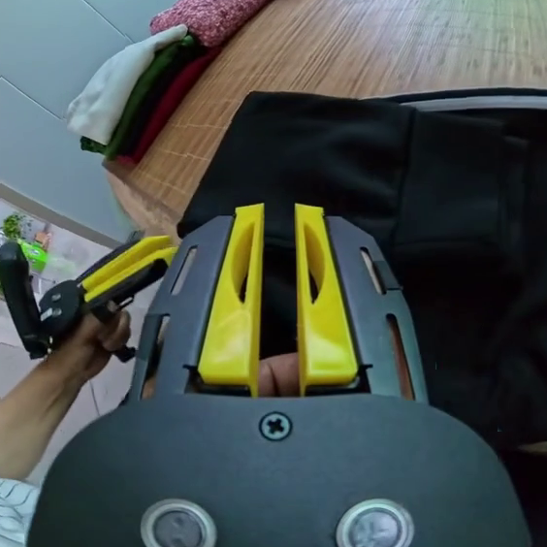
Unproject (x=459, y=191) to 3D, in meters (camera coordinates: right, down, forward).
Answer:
(0.174, -0.069, 0.209)

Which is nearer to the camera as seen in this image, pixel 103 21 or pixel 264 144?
pixel 264 144

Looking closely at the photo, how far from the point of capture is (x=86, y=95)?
661 mm

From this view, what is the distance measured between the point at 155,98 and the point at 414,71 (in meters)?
0.710

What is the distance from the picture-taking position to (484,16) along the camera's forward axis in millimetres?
244

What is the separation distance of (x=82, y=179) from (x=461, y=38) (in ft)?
6.573

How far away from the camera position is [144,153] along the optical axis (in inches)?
28.09

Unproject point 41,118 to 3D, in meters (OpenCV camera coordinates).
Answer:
(-1.398, -0.829, 1.072)

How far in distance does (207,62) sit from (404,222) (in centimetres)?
87.2

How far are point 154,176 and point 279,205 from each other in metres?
0.484

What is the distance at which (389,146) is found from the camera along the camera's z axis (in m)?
0.249

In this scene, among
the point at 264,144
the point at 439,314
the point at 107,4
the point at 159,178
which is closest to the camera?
the point at 439,314

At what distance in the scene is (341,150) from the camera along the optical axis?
0.897ft

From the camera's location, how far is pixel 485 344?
19.6 cm

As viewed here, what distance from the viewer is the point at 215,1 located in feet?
1.945

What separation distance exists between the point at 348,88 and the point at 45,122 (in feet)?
5.760

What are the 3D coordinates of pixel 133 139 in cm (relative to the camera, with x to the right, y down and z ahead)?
(-42.2, -38.0, 67.4)

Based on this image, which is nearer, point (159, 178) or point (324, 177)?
point (324, 177)

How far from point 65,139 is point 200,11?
1235 mm

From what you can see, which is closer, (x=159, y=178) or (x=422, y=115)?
(x=422, y=115)

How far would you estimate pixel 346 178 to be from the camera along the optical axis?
10.51 inches

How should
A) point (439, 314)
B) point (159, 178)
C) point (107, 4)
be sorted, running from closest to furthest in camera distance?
1. point (439, 314)
2. point (159, 178)
3. point (107, 4)

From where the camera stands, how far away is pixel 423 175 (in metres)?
0.229
